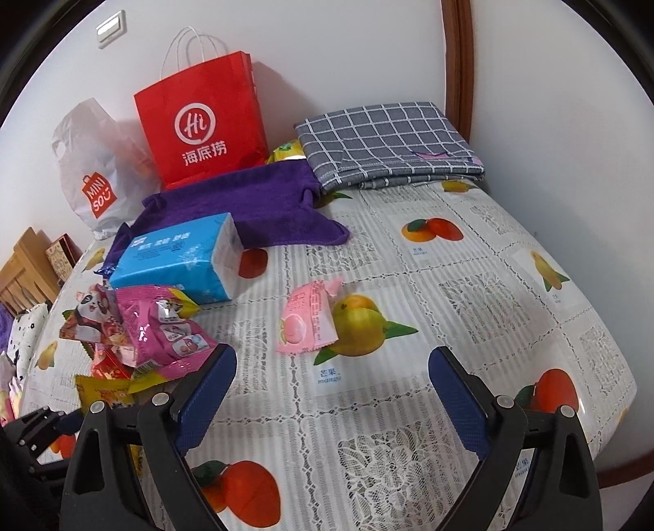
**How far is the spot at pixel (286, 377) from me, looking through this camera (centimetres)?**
18.0 cm.

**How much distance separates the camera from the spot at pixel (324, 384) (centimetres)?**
17.4 cm.

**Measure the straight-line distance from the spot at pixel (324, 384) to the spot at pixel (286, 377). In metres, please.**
0.030 m.

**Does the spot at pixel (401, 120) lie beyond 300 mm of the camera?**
Yes.

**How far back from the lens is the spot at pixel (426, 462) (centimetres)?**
12.6 cm.

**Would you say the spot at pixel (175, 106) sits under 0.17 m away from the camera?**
No.

